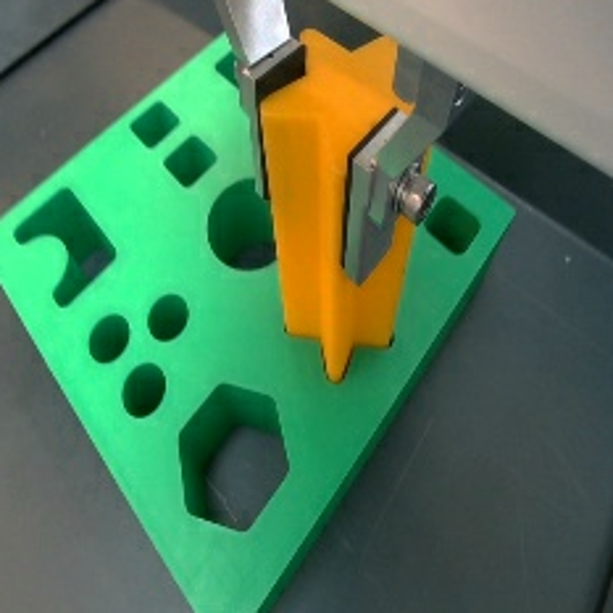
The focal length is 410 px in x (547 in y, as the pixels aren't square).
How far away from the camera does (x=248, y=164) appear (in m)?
0.259

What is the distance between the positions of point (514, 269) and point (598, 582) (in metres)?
0.144

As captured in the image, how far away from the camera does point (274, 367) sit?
0.207m

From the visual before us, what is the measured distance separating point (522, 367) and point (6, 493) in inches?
12.36

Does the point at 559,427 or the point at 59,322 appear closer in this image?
the point at 59,322

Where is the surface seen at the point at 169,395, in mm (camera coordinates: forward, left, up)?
(202, 68, -33)

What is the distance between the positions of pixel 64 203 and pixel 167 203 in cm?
7.3

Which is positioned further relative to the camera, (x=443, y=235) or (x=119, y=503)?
(x=443, y=235)

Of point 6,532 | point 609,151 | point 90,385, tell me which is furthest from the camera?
point 6,532

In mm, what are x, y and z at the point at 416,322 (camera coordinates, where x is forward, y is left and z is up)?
(216, -58, -6)

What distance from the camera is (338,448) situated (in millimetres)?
192

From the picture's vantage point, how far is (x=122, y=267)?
0.756 feet

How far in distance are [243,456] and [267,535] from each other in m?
0.062

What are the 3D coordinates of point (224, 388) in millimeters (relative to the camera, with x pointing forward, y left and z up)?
(207, 41, -31)

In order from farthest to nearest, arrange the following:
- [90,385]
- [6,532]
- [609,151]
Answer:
[6,532] > [90,385] > [609,151]

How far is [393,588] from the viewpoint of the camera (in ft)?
0.700

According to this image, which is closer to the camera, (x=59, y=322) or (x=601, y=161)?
(x=601, y=161)

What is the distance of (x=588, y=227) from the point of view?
0.282 m

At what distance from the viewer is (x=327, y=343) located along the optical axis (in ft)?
0.607

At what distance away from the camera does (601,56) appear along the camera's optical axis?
6.2 cm

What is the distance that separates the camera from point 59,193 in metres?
0.254

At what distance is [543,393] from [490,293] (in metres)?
0.057

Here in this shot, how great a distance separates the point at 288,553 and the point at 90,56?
0.378 metres
